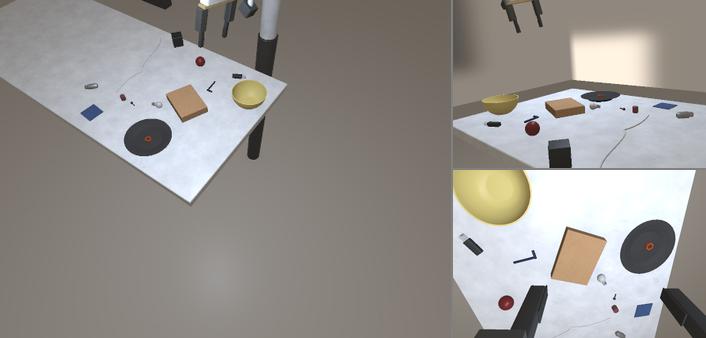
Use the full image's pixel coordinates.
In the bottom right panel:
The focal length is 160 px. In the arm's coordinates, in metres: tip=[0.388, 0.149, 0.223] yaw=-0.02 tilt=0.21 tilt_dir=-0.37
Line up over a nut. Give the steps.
Nut: pixel (648, 244)
Spot straight below the gripper: (561, 210)
Offset right in the image ~ 0.234 m
Offset up in the image ~ -0.092 m
Image right, in the arm's axes = (cos(yaw), sin(yaw)) = (cos(-0.02), sin(-0.02)) = (1.000, -0.020)
Image up, in the arm's axes = (-sin(yaw), cos(yaw)) = (0.020, 1.000)
Move = offset right * image right + offset up * image up = 0.234 * (1.000, -0.020) + (-0.092) * (0.020, 1.000) = (0.232, -0.097) m
Target = tip + move = (0.388, 0.149) + (0.232, -0.097) = (0.620, 0.052) m
Distance to move = sqrt(0.232**2 + (-0.097)**2) = 0.251 m
Lined up already (within 0.02 m)? 0.251 >= 0.02, so no
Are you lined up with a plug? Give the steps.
Plug: pixel (471, 244)
Spot straight below the gripper: (561, 210)
Offset right in the image ~ -0.203 m
Offset up in the image ~ -0.067 m
Image right, in the arm's axes = (cos(yaw), sin(yaw)) = (cos(-0.02), sin(-0.02)) = (1.000, -0.020)
Image up, in the arm's axes = (-sin(yaw), cos(yaw)) = (0.020, 1.000)
Move = offset right * image right + offset up * image up = -0.203 * (1.000, -0.020) + (-0.067) * (0.020, 1.000) = (-0.204, -0.063) m
Target = tip + move = (0.388, 0.149) + (-0.204, -0.063) = (0.184, 0.086) m
Distance to move = sqrt((-0.204)**2 + (-0.063)**2) = 0.214 m
Lined up (within 0.02 m)? 0.214 >= 0.02, so no
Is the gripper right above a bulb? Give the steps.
Bulb: pixel (601, 279)
Spot straight below the gripper: (561, 210)
Offset right in the image ~ 0.107 m
Offset up in the image ~ -0.187 m
Image right, in the arm's axes = (cos(yaw), sin(yaw)) = (cos(-0.02), sin(-0.02)) = (1.000, -0.020)
Image up, in the arm's axes = (-sin(yaw), cos(yaw)) = (0.020, 1.000)
Move = offset right * image right + offset up * image up = 0.107 * (1.000, -0.020) + (-0.187) * (0.020, 1.000) = (0.103, -0.189) m
Target = tip + move = (0.388, 0.149) + (0.103, -0.189) = (0.491, -0.040) m
Distance to move = sqrt(0.103**2 + (-0.189)**2) = 0.215 m
Lined up (within 0.02 m)? 0.215 >= 0.02, so no
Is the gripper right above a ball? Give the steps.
Ball: pixel (506, 302)
Spot straight below the gripper: (561, 210)
Offset right in the image ~ -0.155 m
Offset up in the image ~ -0.226 m
Image right, in the arm's axes = (cos(yaw), sin(yaw)) = (cos(-0.02), sin(-0.02)) = (1.000, -0.020)
Image up, in the arm's axes = (-sin(yaw), cos(yaw)) = (0.020, 1.000)
Move = offset right * image right + offset up * image up = -0.155 * (1.000, -0.020) + (-0.226) * (0.020, 1.000) = (-0.160, -0.223) m
Target = tip + move = (0.388, 0.149) + (-0.160, -0.223) = (0.228, -0.074) m
Distance to move = sqrt((-0.160)**2 + (-0.223)**2) = 0.274 m
Lined up (within 0.02 m)? 0.274 >= 0.02, so no
